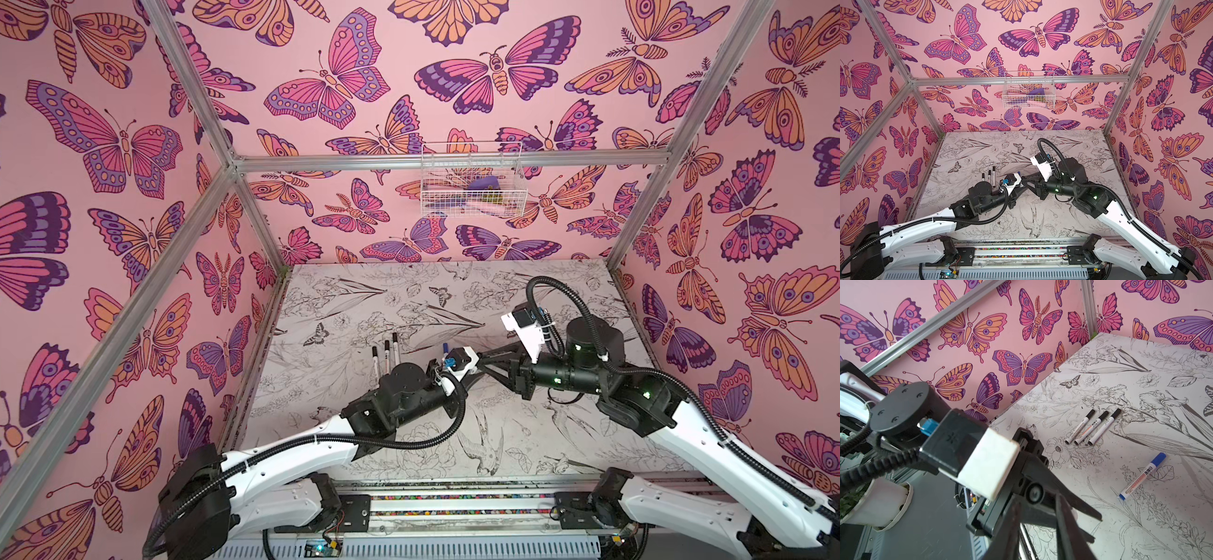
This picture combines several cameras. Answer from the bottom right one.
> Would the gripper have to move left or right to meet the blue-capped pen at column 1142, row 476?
right
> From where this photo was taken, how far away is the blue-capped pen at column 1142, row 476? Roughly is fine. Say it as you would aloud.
thirty-four centimetres
